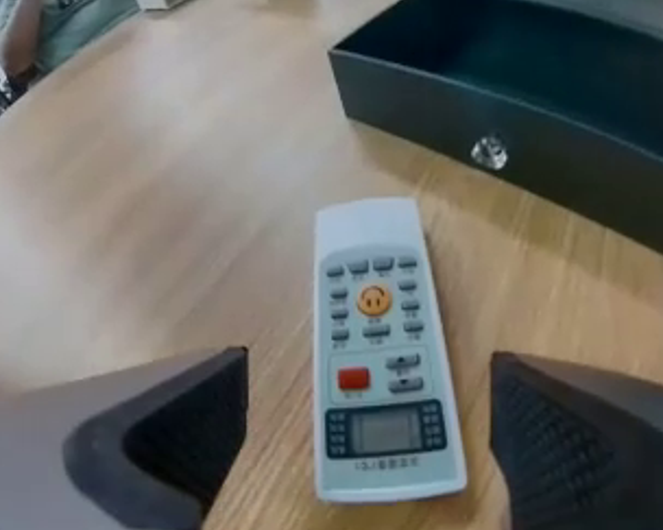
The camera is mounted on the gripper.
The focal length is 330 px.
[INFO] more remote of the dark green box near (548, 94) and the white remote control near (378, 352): The dark green box
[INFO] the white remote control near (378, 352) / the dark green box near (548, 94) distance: 22.7 centimeters
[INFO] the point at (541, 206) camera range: 16.0 centimeters
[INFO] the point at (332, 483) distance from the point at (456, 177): 16.6 centimeters
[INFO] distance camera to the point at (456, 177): 18.1 centimeters
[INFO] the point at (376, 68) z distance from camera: 16.4 centimeters
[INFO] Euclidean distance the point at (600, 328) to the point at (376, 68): 18.0 centimeters
